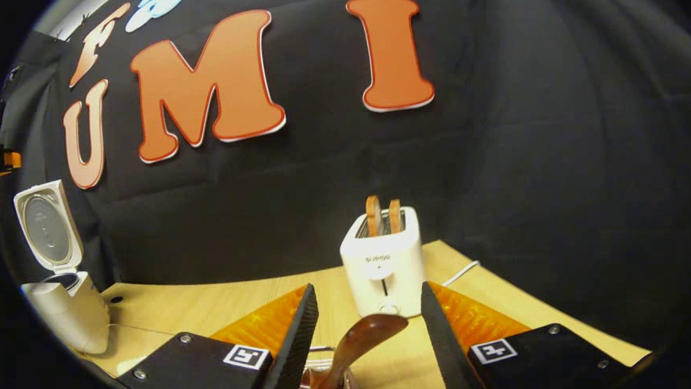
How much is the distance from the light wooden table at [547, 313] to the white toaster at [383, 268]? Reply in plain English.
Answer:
Looks like 11.0 in.
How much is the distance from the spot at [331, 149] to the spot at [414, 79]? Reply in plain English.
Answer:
Looks like 9.3 in.
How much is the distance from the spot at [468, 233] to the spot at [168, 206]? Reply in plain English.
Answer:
Looks like 28.5 in.
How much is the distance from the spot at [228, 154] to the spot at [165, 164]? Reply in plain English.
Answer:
Looks like 6.2 in.
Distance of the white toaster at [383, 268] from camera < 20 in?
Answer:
yes
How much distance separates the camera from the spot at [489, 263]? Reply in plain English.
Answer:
22.0 in.
